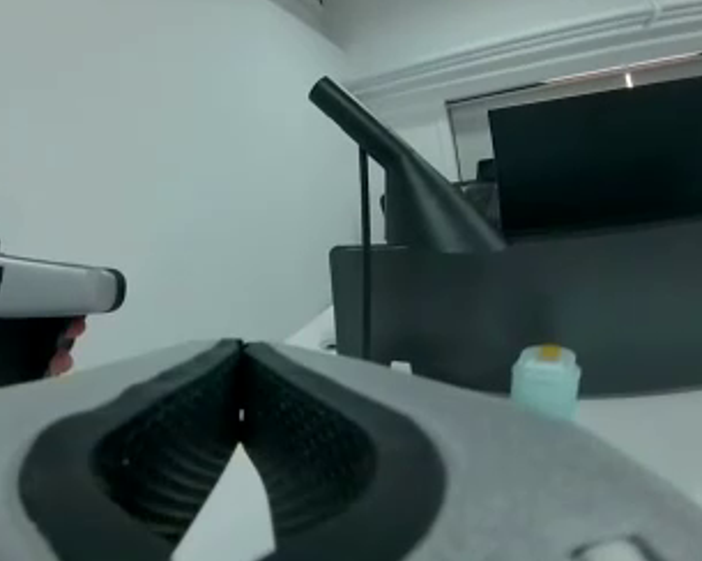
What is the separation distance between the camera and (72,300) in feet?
0.454

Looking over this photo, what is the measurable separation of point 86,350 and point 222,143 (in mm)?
1206

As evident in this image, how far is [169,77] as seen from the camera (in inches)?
50.12

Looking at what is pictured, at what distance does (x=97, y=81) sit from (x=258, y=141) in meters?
1.060

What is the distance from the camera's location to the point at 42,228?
874mm

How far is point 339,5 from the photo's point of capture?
286.2 centimetres

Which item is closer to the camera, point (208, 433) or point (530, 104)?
point (208, 433)

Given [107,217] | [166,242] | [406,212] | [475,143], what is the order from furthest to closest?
[475,143]
[166,242]
[107,217]
[406,212]

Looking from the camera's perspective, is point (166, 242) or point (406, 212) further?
point (166, 242)

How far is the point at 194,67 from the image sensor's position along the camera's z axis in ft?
4.612

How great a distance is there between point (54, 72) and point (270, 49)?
62.07 inches

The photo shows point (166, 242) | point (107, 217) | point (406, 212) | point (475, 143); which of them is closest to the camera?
point (406, 212)

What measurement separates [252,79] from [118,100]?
99.4 cm

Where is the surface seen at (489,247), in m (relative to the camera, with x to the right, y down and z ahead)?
(0.161, -0.033, 0.421)

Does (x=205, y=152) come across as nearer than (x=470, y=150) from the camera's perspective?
Yes

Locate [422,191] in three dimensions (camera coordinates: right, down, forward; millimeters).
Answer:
(89, -103, 427)

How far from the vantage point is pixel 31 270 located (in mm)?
122

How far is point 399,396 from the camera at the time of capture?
0.292 feet

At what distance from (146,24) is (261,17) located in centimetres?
105.9

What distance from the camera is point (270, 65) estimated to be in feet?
6.511

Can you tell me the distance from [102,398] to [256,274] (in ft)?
6.430

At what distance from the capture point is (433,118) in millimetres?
3288

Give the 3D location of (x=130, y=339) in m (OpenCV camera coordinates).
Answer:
(-0.863, 0.289, 1.263)
